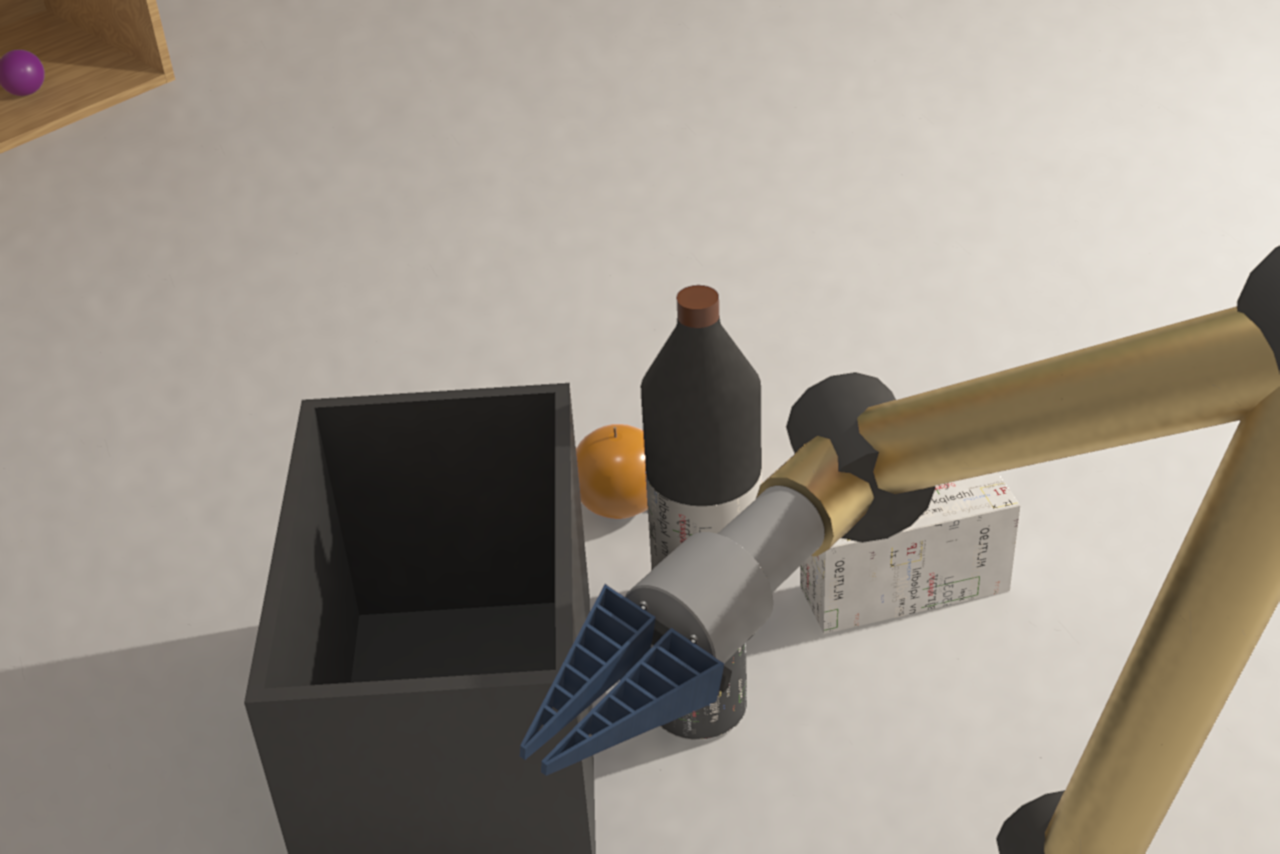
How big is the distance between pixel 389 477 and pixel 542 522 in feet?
0.413

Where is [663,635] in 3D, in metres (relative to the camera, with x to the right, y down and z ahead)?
(0.013, 0.111, 0.900)

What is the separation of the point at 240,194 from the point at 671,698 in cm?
122.8

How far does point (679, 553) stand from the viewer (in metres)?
0.920

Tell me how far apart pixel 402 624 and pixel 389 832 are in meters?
0.289

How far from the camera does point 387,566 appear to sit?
1348 mm

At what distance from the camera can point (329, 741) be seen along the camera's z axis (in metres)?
1.044

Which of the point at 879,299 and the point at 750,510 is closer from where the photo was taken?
the point at 750,510

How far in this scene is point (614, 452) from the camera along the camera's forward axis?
1416 mm

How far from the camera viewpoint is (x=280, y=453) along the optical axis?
1.555 meters

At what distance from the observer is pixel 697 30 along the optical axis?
219.6 cm

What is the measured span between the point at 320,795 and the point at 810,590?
45.3cm

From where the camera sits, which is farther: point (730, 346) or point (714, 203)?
point (714, 203)

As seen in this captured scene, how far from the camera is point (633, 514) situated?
1438 millimetres

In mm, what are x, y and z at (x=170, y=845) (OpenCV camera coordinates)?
(-338, 301, 1212)

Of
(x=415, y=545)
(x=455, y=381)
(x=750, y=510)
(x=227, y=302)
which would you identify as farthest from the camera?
(x=227, y=302)

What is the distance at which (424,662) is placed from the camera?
133.6cm
